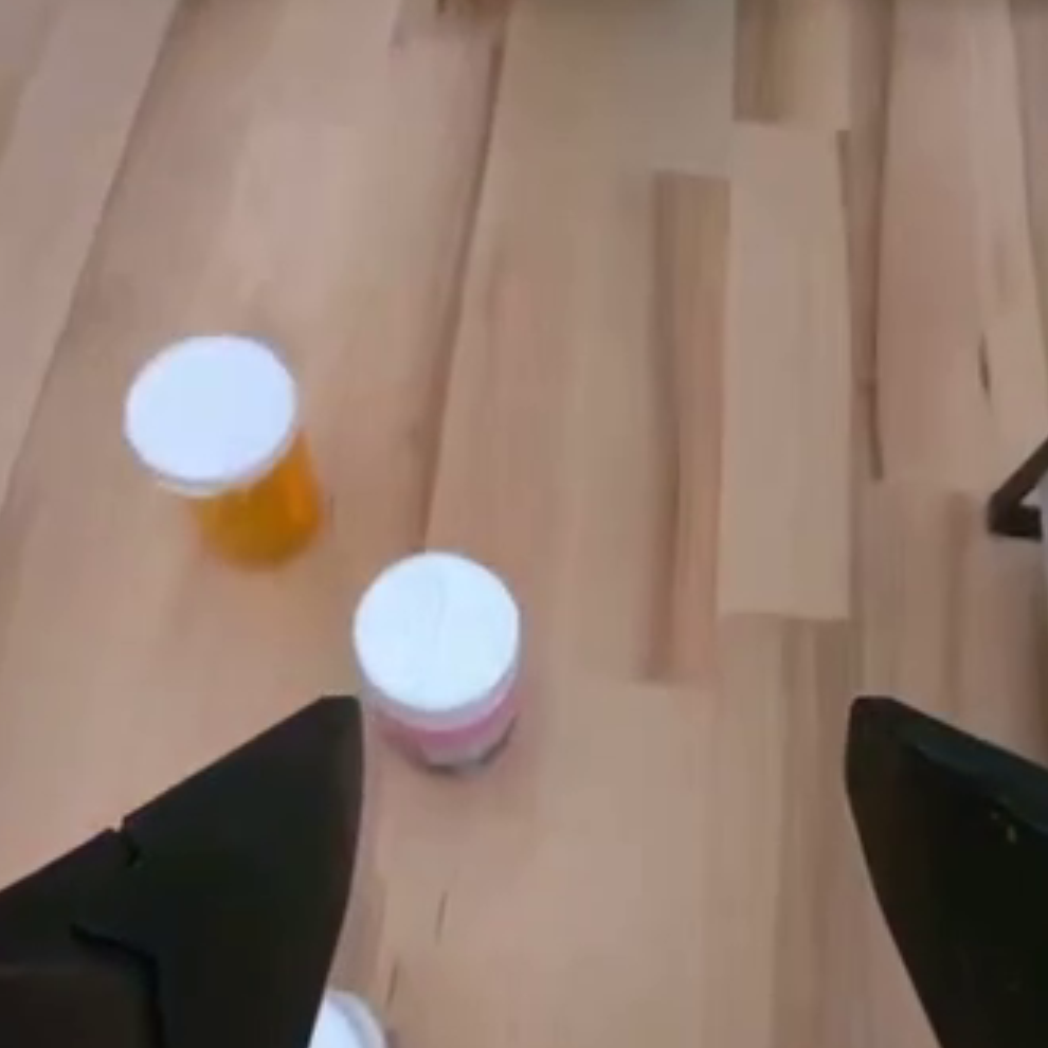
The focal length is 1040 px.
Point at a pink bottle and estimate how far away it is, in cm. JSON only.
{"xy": [443, 652], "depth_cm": 23.4}
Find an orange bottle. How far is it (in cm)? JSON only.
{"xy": [217, 439], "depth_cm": 26.9}
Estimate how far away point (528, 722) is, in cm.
30.7
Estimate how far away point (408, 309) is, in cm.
36.7
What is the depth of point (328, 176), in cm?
39.1
